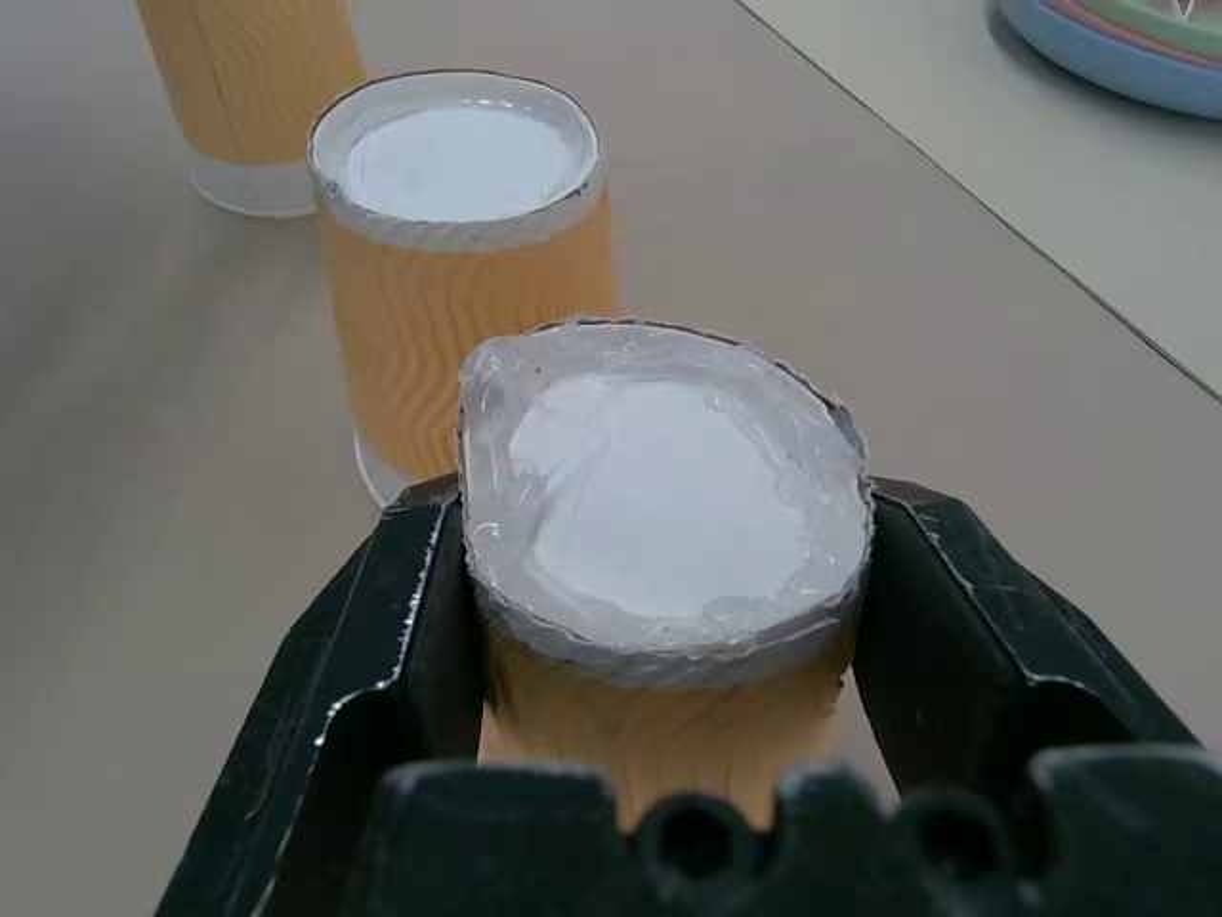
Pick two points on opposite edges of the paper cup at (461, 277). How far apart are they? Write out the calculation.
Actual size ≈ 6.1 cm
Edge pixels: (332, 299), (611, 253)
Apparent size = √((611 - 332)² + (299 - 253)²) = 283 px
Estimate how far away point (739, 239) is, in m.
0.255
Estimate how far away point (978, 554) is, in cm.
7.1
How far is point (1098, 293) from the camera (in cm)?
24.3
